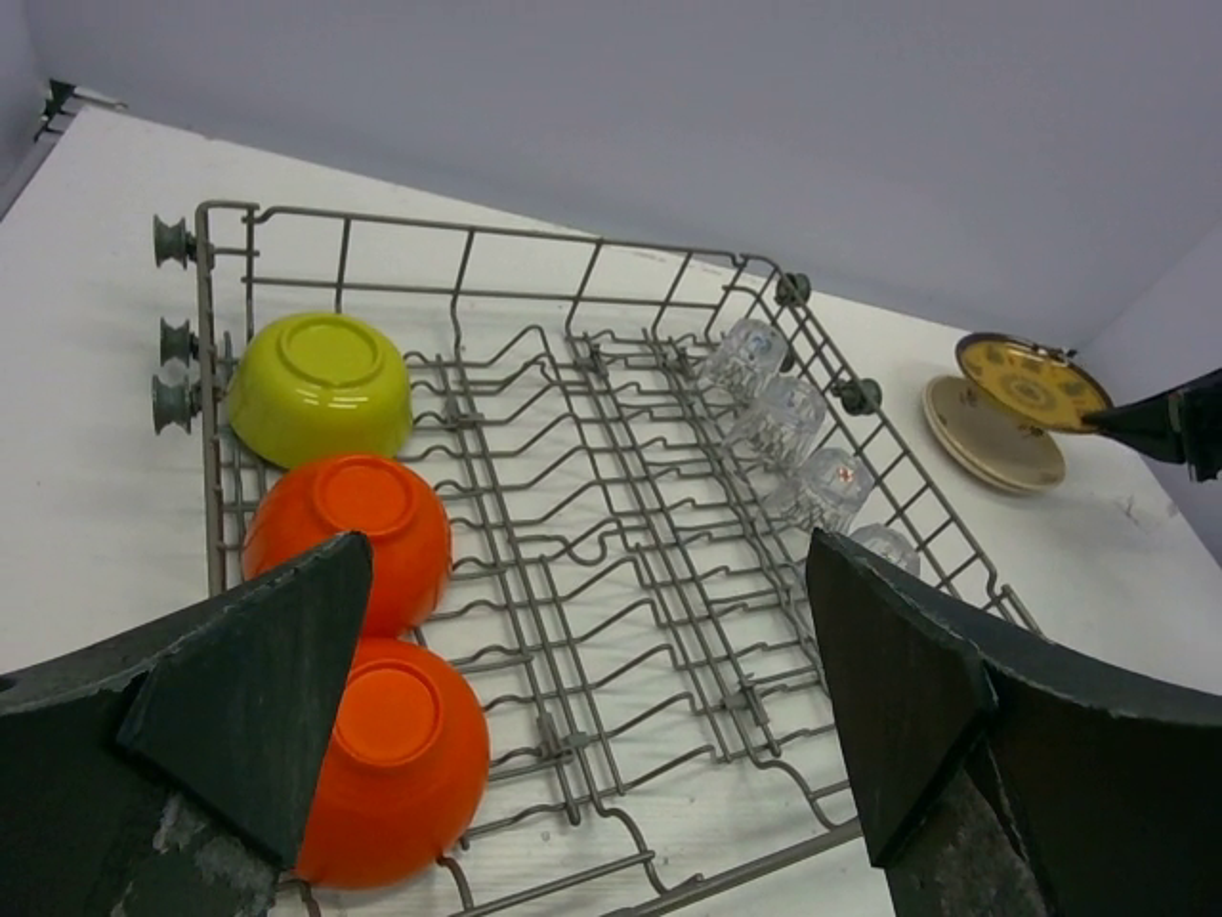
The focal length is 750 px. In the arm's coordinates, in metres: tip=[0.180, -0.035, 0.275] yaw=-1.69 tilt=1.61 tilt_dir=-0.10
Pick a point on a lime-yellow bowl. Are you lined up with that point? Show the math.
Lime-yellow bowl: pixel (319, 386)
Going straight down, the gripper lands at: (398, 911)
Gap right in the picture ~ -0.102 m
Gap up in the picture ~ 0.240 m
Picture right, in the arm's axes = (cos(yaw), sin(yaw)) = (cos(-1.69), sin(-1.69)) = (-0.119, -0.993)
Picture up, in the arm's axes = (-sin(yaw), cos(yaw)) = (0.993, -0.119)
Move = gap right * picture right + gap up * picture up = -0.102 * (-0.119, -0.993) + 0.240 * (0.993, -0.119) = (0.250, 0.073) m
Goal = tip + move = (0.180, -0.035) + (0.250, 0.073) = (0.430, 0.038) m
Length of the move = sqrt(0.250**2 + 0.073**2) = 0.260 m
Lined up (within 0.02 m)? 0.260 >= 0.02, so no
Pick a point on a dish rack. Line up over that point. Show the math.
Dish rack: pixel (621, 619)
Going straight down, the gripper lands at: (398, 911)
Gap right in the picture ~ 0.102 m
Gap up in the picture ~ 0.168 m
Picture right, in the arm's axes = (cos(yaw), sin(yaw)) = (cos(-1.69), sin(-1.69)) = (-0.119, -0.993)
Picture up, in the arm's axes = (-sin(yaw), cos(yaw)) = (0.993, -0.119)
Move = gap right * picture right + gap up * picture up = 0.102 * (-0.119, -0.993) + 0.168 * (0.993, -0.119) = (0.155, -0.121) m
Goal = tip + move = (0.180, -0.035) + (0.155, -0.121) = (0.335, -0.156) m
Length of the move = sqrt(0.155**2 + (-0.121)**2) = 0.197 m
Lined up before the move (within 0.02 m)? 0.197 >= 0.02, so no
